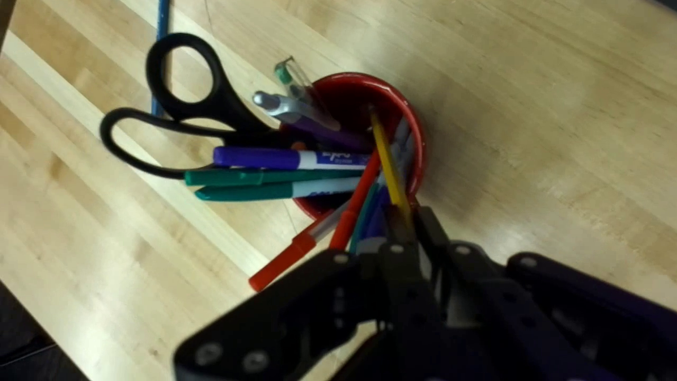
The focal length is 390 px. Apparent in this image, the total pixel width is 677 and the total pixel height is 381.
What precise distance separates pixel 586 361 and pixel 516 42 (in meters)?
0.23

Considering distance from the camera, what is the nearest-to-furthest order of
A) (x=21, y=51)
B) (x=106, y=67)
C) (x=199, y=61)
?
(x=199, y=61) < (x=106, y=67) < (x=21, y=51)

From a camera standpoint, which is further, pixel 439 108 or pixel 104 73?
pixel 104 73

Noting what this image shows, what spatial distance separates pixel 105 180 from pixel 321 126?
0.30 meters

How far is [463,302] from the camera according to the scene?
0.11m

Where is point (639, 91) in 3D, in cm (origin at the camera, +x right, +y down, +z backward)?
(18.4, -6.1, -23.7)

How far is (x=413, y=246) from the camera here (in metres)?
0.13

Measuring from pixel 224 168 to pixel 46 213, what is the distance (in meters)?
0.37

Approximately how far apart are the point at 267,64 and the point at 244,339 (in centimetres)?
27.4

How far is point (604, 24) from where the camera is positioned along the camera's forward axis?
238 millimetres

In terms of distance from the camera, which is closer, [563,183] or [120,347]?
[563,183]

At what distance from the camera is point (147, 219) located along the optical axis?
1.279 ft

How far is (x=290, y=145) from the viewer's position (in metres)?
0.22

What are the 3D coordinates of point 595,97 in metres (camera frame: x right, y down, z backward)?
(0.162, -0.059, -0.245)

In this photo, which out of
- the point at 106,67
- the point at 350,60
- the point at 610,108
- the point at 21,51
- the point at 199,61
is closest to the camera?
the point at 610,108

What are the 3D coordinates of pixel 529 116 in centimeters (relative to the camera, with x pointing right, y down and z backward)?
(12.7, -4.9, -25.9)

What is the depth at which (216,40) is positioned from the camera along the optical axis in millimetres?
333

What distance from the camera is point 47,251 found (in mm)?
449

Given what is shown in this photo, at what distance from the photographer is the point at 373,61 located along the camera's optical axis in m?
0.29

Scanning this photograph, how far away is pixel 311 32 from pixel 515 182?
18.8cm

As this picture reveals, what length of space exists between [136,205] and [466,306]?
37.3 cm

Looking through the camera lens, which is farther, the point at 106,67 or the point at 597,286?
the point at 106,67

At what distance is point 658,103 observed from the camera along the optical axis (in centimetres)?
23.5
